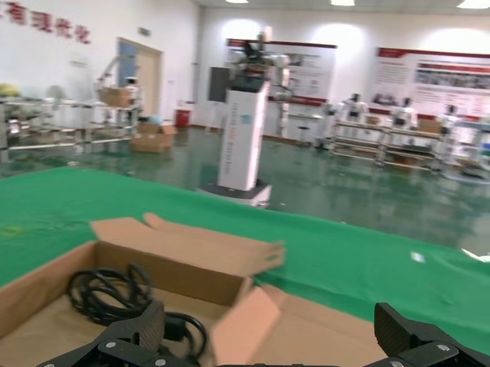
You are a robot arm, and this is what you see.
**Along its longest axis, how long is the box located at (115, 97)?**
around 1.5 ft

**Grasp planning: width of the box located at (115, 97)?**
around 1.0 ft

